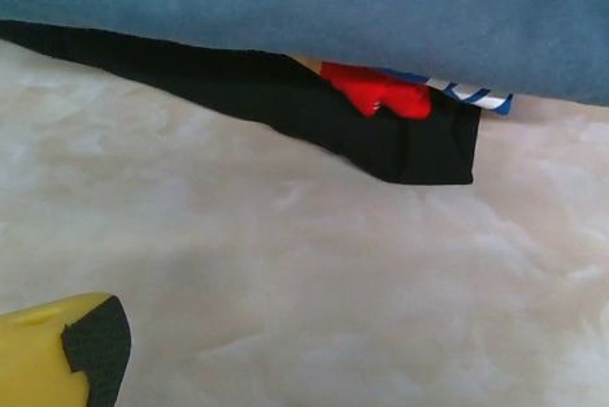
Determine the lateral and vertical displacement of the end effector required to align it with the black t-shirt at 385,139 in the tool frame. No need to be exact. right by 2 millimetres and down by 20 millimetres
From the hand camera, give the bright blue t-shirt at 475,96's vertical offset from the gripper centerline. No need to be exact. up by 5 millimetres
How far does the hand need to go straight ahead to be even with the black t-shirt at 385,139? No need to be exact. 117 millimetres
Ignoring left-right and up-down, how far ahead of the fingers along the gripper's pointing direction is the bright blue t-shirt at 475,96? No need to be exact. 101 millimetres
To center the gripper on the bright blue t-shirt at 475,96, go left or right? right
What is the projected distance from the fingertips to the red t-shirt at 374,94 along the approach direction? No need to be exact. 116 millimetres
